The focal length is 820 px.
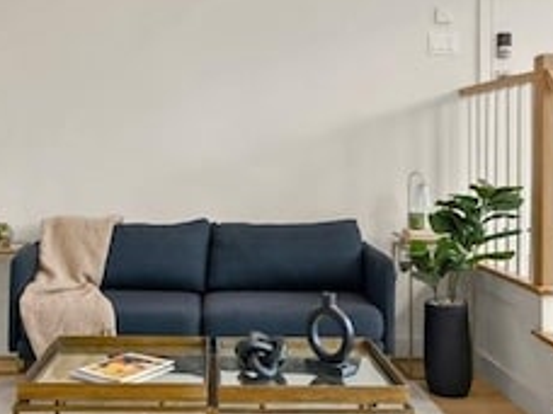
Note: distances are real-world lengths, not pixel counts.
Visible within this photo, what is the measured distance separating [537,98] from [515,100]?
1.78 feet

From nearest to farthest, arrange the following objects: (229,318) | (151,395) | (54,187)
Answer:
(151,395), (229,318), (54,187)

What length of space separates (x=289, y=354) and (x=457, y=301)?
1466 mm

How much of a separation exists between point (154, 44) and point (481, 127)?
1.89m

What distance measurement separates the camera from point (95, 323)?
3.83 m

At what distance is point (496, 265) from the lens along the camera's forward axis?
14.4ft

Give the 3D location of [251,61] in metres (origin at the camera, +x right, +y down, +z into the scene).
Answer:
(-0.15, -0.83, 4.66)

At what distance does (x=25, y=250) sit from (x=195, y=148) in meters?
1.12

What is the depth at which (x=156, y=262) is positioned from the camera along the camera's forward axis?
4.32m

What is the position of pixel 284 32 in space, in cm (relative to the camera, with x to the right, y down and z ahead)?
(4, -100, 466)

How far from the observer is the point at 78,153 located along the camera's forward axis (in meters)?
4.63

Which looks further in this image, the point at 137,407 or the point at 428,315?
the point at 428,315

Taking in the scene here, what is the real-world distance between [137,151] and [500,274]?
2.06 m

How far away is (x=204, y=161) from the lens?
15.3 ft

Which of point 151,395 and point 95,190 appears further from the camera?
point 95,190

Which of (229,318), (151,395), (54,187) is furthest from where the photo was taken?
(54,187)

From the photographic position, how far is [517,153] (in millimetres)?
4355

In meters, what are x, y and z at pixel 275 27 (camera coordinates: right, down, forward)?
(-0.01, -1.03, 4.65)

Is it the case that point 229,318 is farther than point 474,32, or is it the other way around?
point 474,32

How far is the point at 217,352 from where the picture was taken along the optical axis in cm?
313

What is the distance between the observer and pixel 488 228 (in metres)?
4.48

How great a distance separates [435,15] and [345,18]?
500mm

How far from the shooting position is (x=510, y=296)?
4.10 meters
